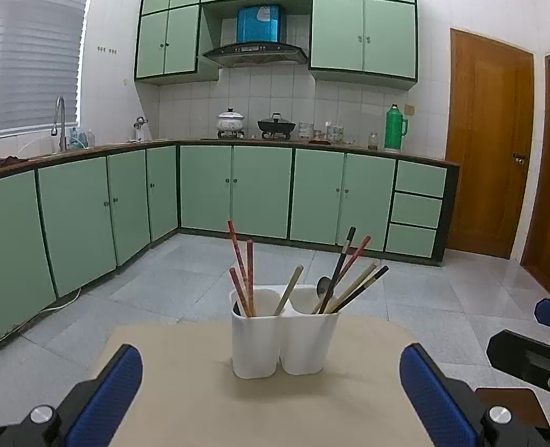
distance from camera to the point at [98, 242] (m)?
It's roughly 1.652 m from the lens.

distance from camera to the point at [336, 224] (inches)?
I'd say 91.6 in.

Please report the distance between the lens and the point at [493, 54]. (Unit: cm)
Maybe 207.7 cm.

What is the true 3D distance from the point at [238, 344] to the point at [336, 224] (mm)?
Best guess: 1984 mm.

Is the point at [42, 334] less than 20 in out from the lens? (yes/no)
No.

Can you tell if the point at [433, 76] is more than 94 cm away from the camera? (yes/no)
Yes.

